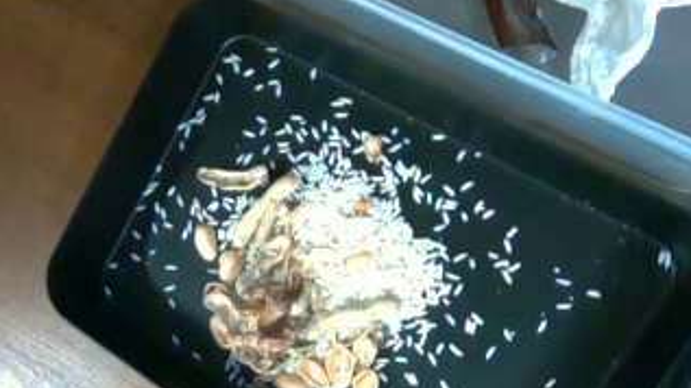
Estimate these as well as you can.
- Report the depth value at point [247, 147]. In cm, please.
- That's 38.2 cm.
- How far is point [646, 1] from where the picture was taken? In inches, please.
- It's about 12.2 in away.
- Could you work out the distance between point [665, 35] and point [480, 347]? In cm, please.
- Just about 16.3 cm.
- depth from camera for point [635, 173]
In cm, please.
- Roughly 32.6 cm.
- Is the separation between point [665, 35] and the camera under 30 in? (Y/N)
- Y
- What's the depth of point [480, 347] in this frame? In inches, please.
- Close to 13.6 in.
